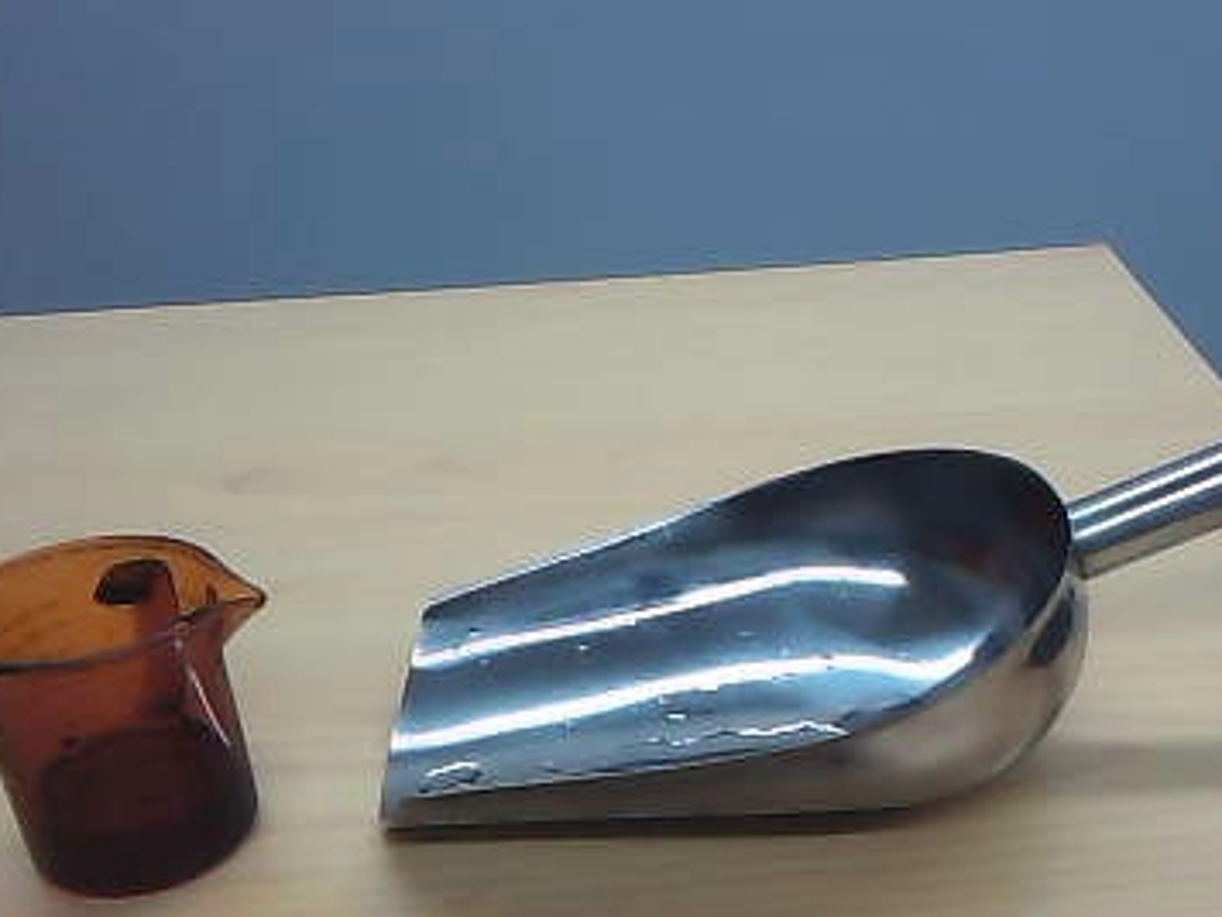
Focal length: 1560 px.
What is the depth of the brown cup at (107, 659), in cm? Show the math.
Actual size ≈ 7.8 cm
Edge pixels: (44, 548), (222, 857)
Apparent size = √((222 − 44)² + (857 − 548)²) = 357 px
Distance = focal length × actual size / apparent size = 1560 × 7.8 / 357 = 34.1 cm
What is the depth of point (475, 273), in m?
1.708
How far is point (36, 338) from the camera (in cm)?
65.1
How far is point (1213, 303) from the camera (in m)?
1.802
